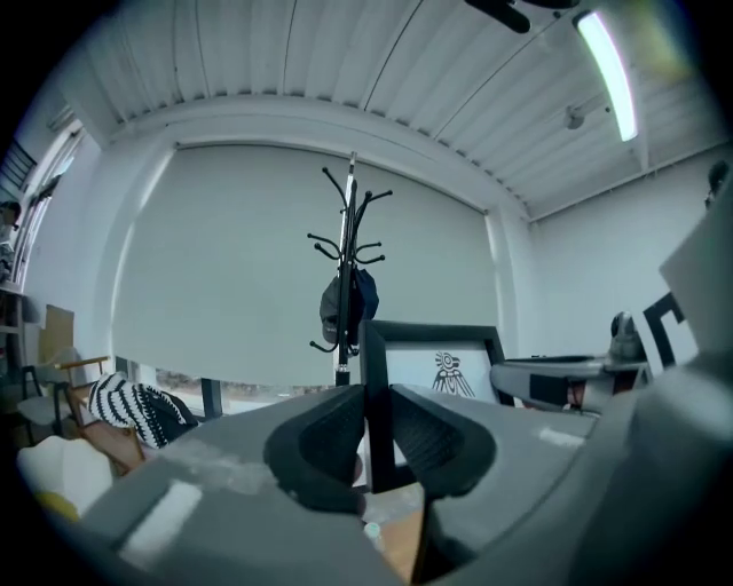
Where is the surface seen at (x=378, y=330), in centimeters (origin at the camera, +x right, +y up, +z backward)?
(0.6, -2.5, -13.1)

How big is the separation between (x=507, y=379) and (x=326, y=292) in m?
0.603

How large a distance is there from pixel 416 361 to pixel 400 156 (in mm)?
1749

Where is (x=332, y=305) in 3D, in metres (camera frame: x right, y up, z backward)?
(-0.138, -0.026, -0.610)

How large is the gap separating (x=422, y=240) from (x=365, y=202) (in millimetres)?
1003

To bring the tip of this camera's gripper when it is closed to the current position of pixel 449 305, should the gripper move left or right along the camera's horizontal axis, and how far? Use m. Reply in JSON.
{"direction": "right", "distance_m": 0.652}

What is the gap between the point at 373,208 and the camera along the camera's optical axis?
4.117ft

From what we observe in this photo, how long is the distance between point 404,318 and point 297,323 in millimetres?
723

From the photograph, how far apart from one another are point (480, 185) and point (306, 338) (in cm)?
222.7

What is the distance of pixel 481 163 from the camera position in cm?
139.7

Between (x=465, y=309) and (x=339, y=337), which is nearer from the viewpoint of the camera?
(x=339, y=337)

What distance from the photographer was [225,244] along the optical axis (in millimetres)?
867

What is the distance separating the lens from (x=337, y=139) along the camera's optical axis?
109.5 centimetres

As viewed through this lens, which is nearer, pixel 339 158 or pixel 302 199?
pixel 302 199

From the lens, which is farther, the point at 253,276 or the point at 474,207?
the point at 474,207

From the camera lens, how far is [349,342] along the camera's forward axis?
0.562m

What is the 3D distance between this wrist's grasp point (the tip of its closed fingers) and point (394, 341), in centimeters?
3.2

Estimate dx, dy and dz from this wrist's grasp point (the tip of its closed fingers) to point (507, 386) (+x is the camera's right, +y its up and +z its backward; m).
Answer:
(0.115, -0.026, -0.011)

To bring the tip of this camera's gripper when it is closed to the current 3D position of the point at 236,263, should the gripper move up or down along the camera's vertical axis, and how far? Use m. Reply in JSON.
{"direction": "up", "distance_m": 0.261}

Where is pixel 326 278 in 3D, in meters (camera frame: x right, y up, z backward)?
(-0.280, 0.121, -1.068)

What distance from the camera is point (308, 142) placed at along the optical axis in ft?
3.512

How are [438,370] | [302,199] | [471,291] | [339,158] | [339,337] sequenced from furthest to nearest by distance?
[471,291]
[339,158]
[302,199]
[339,337]
[438,370]

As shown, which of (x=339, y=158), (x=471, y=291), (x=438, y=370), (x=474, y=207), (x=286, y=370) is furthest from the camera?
(x=474, y=207)

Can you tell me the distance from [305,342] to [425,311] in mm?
882

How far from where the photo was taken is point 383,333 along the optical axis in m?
0.131

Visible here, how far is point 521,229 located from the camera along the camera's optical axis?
5.880 feet

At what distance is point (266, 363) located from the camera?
87.7cm
